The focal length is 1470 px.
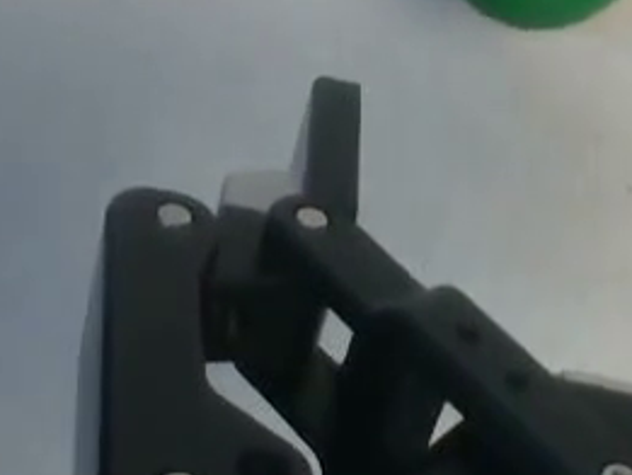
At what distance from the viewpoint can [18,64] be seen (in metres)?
0.34

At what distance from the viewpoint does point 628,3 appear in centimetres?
33.1

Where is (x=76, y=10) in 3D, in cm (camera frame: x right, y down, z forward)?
(-5.3, -4.9, 33.7)

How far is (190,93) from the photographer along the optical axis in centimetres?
34.7

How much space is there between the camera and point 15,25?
0.34m

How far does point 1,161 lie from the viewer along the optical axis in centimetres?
35.8

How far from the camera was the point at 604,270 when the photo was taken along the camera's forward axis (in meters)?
0.37

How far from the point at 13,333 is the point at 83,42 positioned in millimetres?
84

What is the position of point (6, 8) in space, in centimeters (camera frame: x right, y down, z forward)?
(-6.8, -5.0, 33.8)

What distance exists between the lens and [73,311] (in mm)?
380

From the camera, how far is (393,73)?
1.122ft

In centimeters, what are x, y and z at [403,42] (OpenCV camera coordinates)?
(2.0, -4.4, 33.8)

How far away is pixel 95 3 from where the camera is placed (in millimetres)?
337

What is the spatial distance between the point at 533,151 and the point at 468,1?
59 mm
